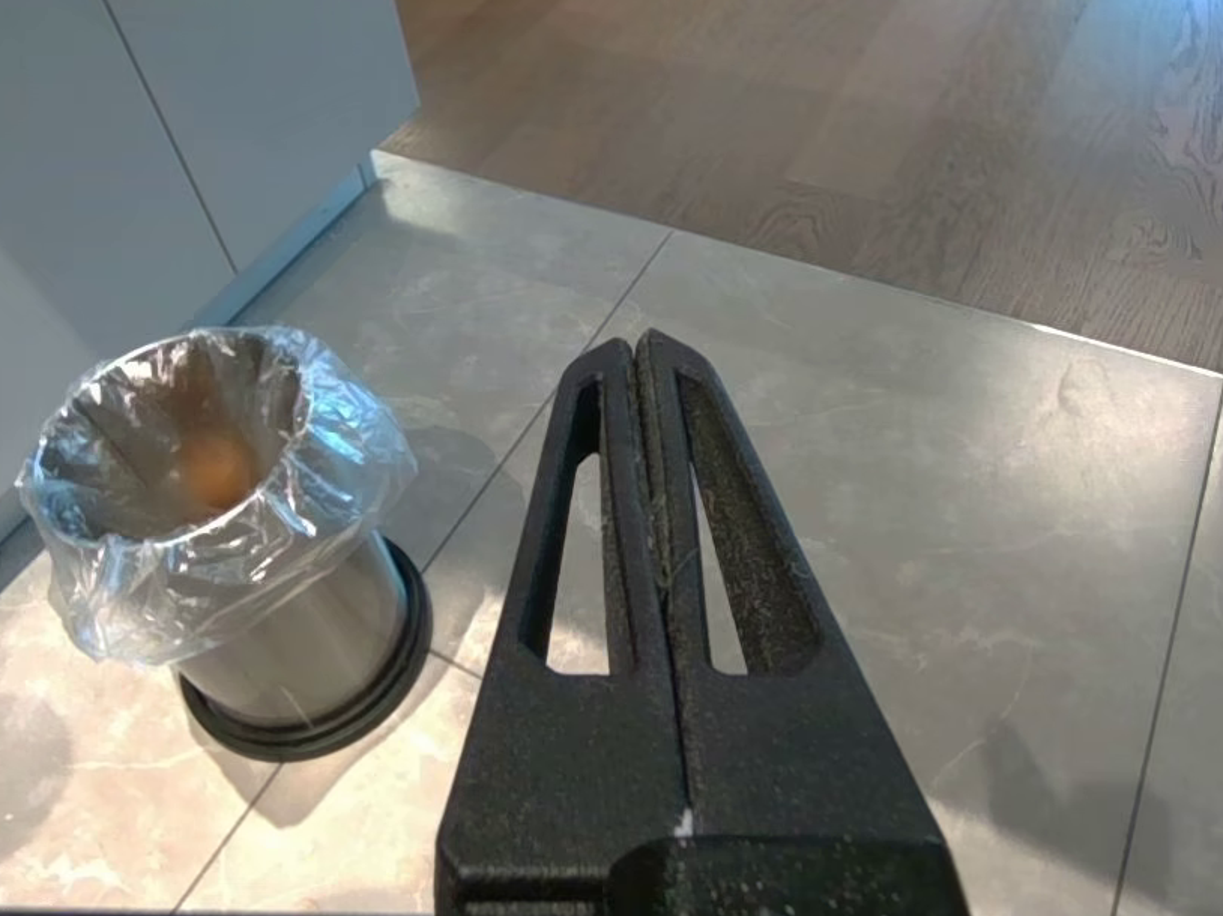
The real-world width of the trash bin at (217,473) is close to 0.214 meters.
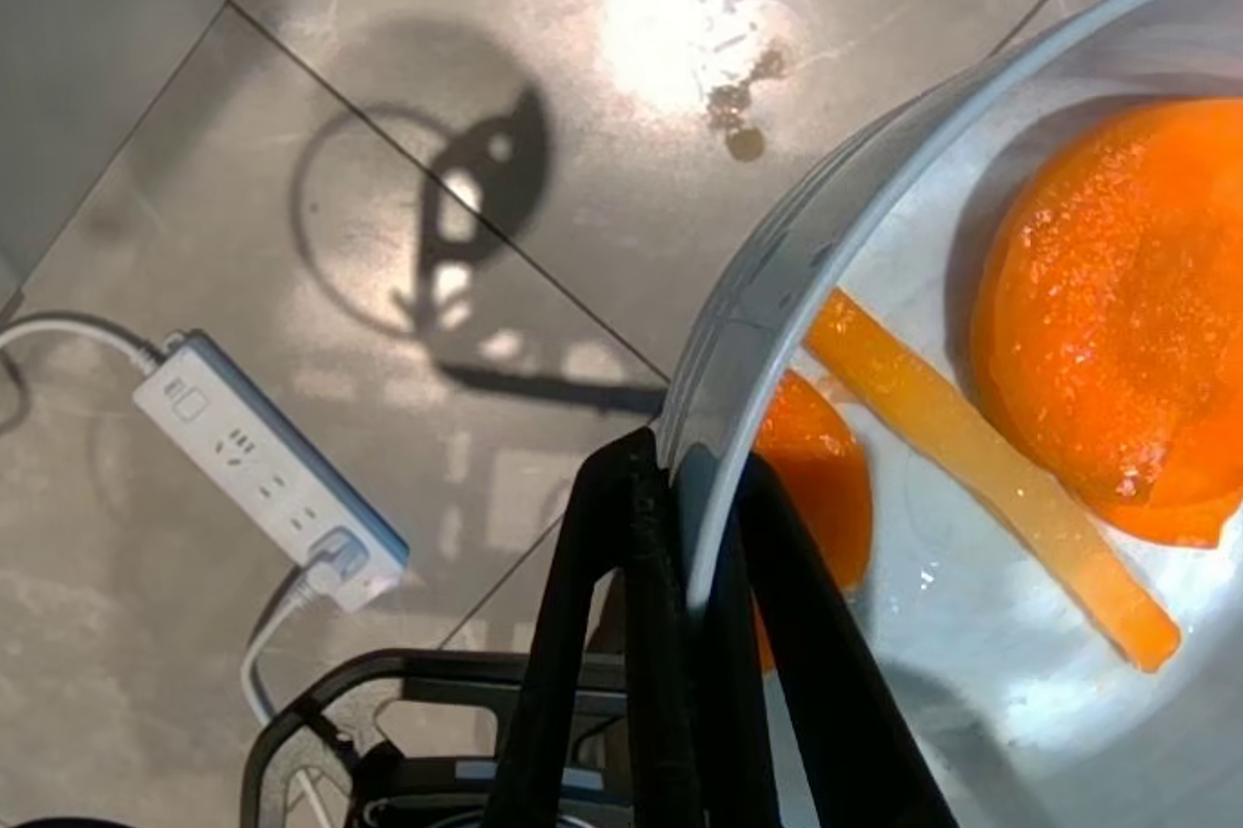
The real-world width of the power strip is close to 0.063 meters.
